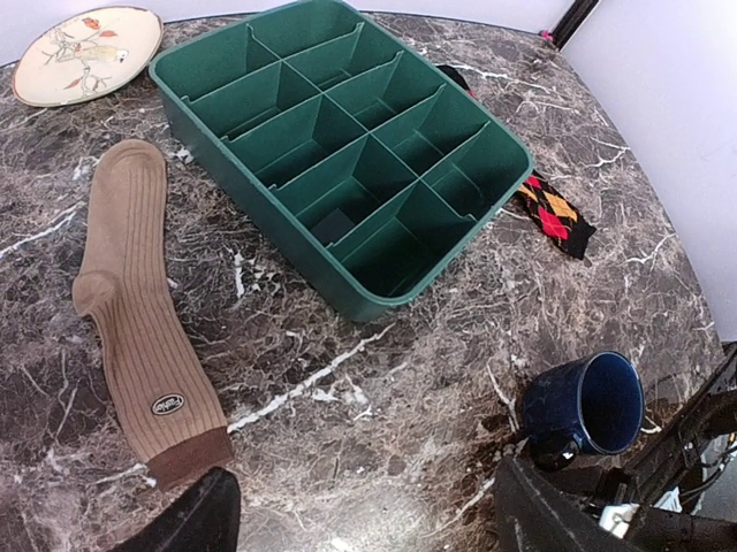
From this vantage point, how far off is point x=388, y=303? Around 249 mm
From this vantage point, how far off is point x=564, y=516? Around 60 mm
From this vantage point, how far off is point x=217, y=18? Around 439 mm
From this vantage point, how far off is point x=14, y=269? Around 264 mm
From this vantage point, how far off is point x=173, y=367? Around 274 mm
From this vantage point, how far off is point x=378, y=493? Around 281 mm
